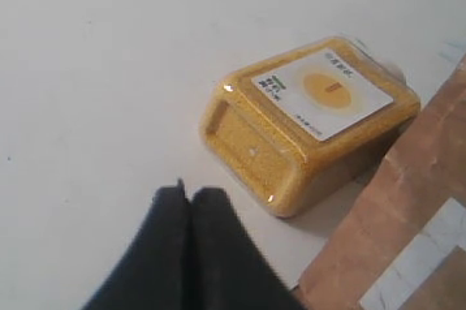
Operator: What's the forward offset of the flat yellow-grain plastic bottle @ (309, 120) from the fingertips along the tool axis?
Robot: Looking down the gripper's axis, the fingertips are behind the flat yellow-grain plastic bottle @ (309, 120) by 23.6 cm.
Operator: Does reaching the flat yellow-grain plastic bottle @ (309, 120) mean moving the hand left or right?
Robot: Relative to my fingers, the flat yellow-grain plastic bottle @ (309, 120) is on my right.
